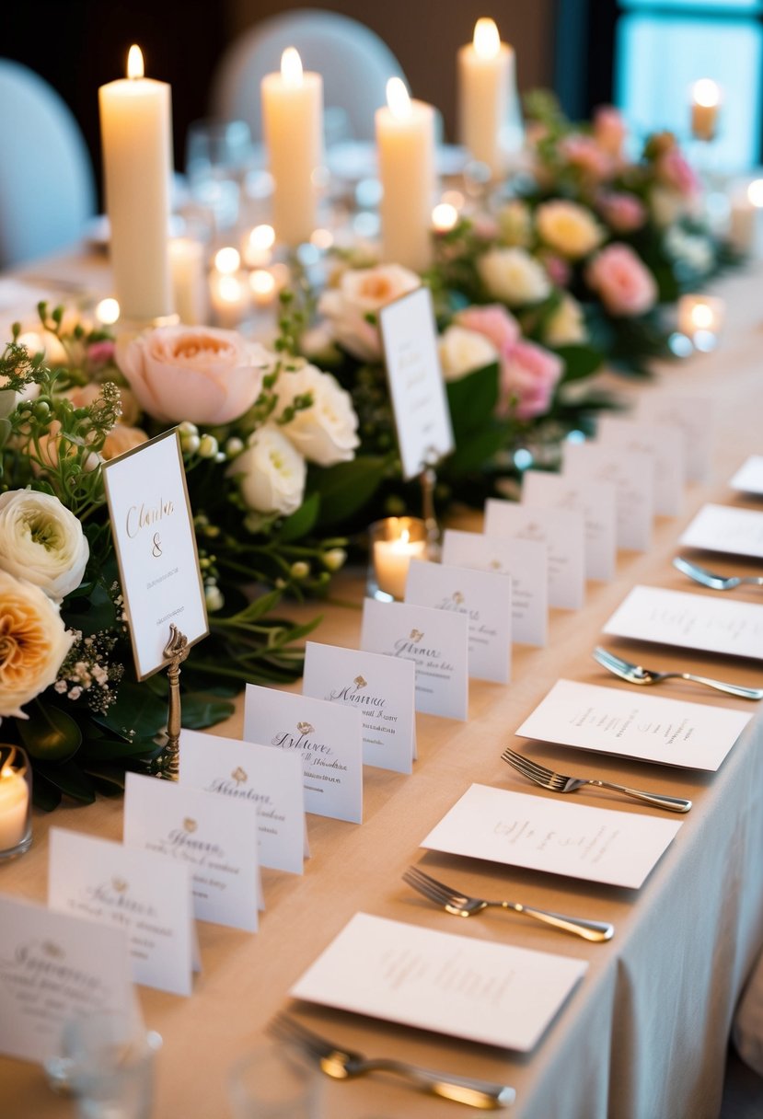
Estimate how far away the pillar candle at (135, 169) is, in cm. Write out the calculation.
Edges: (131, 46), (147, 325)
True size ≈ 32.7 cm
Size in the image = √((147 − 131)² + (325 − 46)²) = 279 px
Focal length ≈ 1370 px
Depth = focal length × true size ÷ size in the image = 1370 × 32.7 ÷ 279 = 160.6 cm
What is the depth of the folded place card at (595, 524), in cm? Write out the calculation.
Edges: (587, 479), (588, 580)
True size ≈ 12.0 cm
Size in the image = √((588 − 587)² + (580 − 479)²) = 101 px
Depth = focal length × true size ÷ size in the image = 1370 × 12.0 ÷ 101 = 162.8 cm
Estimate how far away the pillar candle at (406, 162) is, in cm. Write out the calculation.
Edges: (401, 79), (405, 267)
True size ≈ 26.9 cm
Size in the image = √((405 − 401)² + (267 − 79)²) = 188 px
Depth = focal length × true size ÷ size in the image = 1370 × 26.9 ÷ 188 = 196.0 cm
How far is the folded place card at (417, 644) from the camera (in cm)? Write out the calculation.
Edges: (415, 605), (416, 711)
True size ≈ 10.3 cm
Size in the image = √((416 − 415)² + (711 − 605)²) = 106 px
Depth = focal length × true size ÷ size in the image = 1370 × 10.3 ÷ 106 = 133.1 cm
